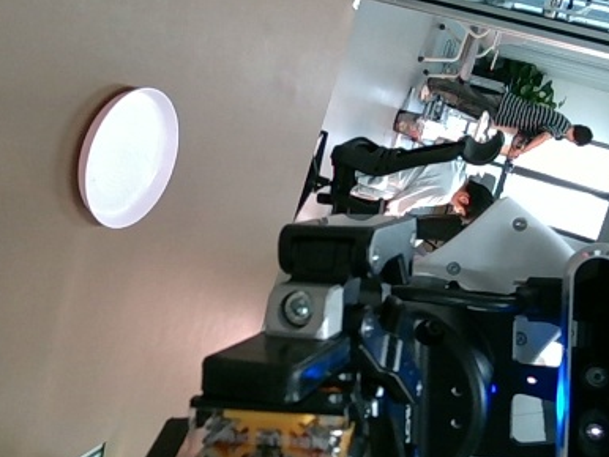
1. Does point <579, 333> lie farther from the camera than point <103, 325>?
No
2. i need the depth for point <179, 390>
Say it as you would aloud.
One hundred twenty centimetres
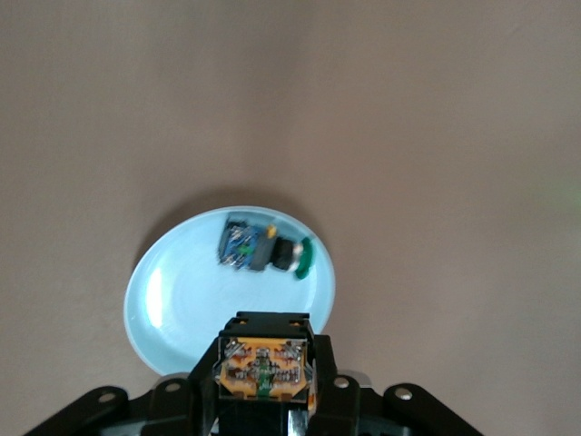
3. Does point <364, 346> lie farther from the camera than point <466, 86>?
Yes
4. i need the depth for point <564, 160>
Say it as you would aloud.
Thirty-nine centimetres
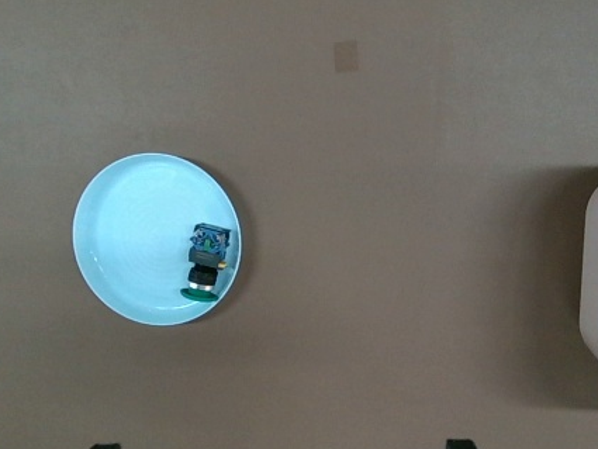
5. i need the depth for point <173, 51>
Say it as you would aloud.
Fifty-eight centimetres
